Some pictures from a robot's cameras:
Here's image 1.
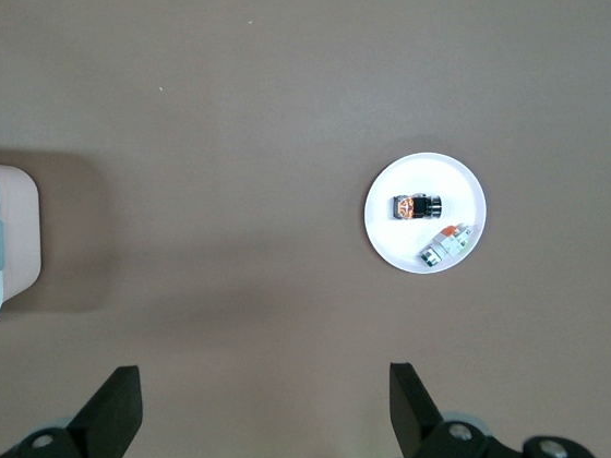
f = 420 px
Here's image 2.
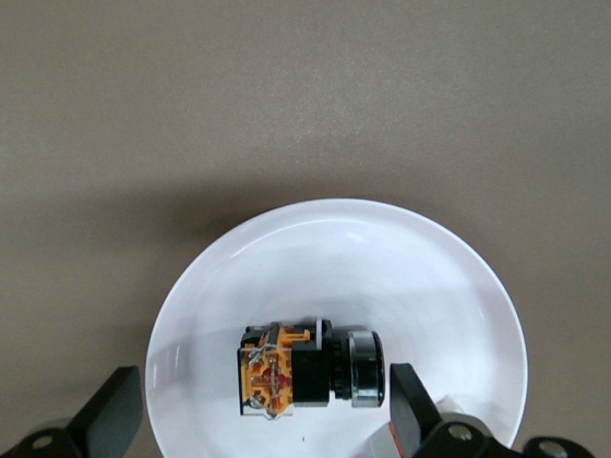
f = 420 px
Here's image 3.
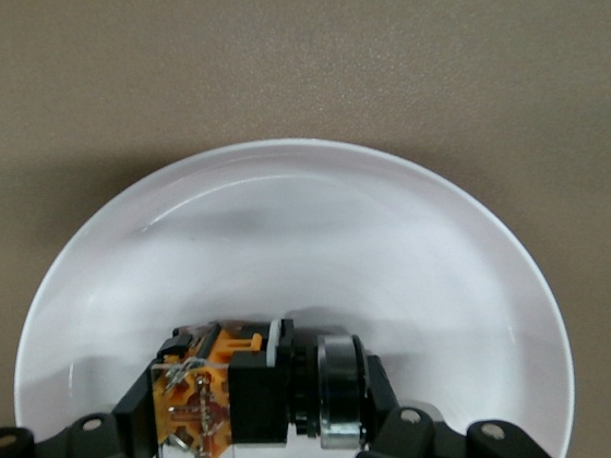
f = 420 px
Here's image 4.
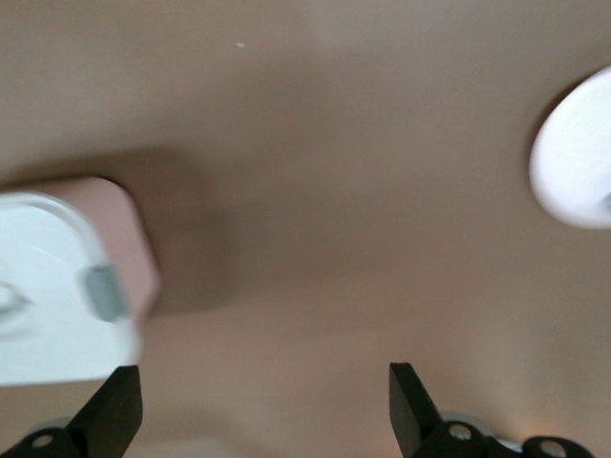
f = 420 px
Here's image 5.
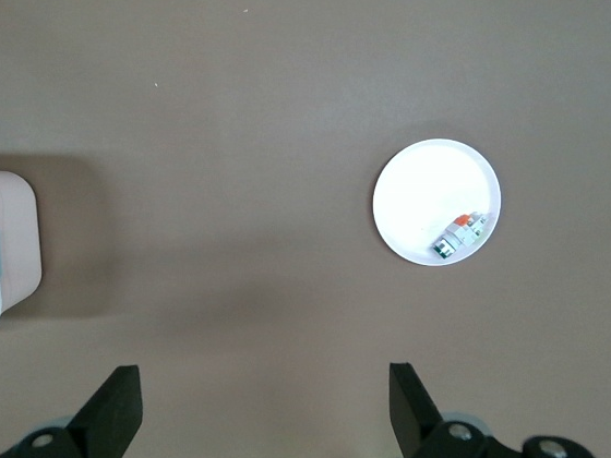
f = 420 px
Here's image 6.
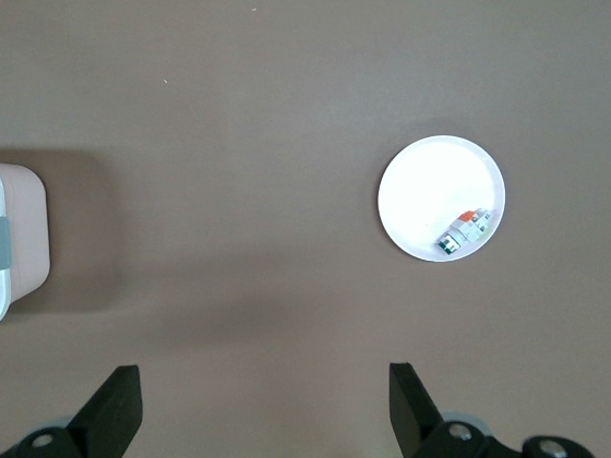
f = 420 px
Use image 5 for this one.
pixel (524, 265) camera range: 650 mm.
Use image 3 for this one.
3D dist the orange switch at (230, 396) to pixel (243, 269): 41 mm.
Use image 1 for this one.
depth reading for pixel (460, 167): 644 mm.
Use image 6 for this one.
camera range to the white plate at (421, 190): 632 mm.
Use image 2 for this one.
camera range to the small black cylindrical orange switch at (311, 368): 193 mm.
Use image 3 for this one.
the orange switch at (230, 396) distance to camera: 126 mm.
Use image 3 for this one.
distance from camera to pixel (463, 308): 151 mm.
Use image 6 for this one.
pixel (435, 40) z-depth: 608 mm.
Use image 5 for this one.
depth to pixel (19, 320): 656 mm.
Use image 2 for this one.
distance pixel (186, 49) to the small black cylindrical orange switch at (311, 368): 159 mm.
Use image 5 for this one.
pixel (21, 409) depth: 680 mm.
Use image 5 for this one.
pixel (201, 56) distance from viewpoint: 597 mm.
